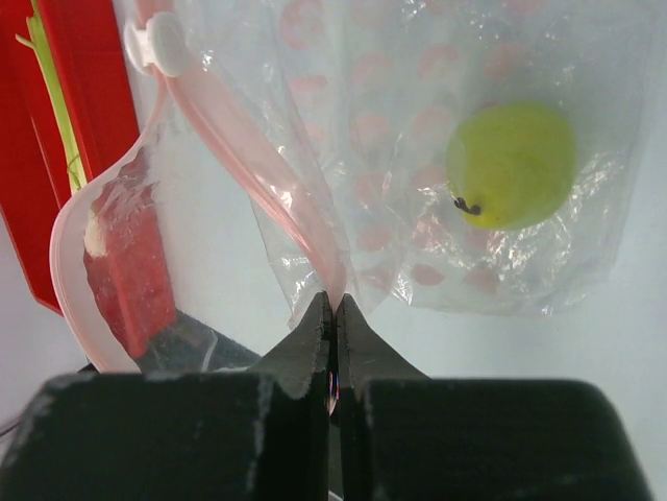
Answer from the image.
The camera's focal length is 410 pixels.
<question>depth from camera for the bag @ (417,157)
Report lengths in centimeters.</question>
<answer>32.1 cm from the camera.</answer>
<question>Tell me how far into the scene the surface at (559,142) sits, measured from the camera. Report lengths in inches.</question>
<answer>Somewhere near 10.4 in.</answer>
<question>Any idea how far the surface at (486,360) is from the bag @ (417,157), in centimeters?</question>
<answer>18.3 cm or so.</answer>
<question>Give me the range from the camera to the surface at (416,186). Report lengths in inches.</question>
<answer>Somewhere near 12.9 in.</answer>
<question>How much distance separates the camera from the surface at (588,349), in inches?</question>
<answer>Roughly 11.9 in from the viewpoint.</answer>
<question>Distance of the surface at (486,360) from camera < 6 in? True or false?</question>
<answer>false</answer>
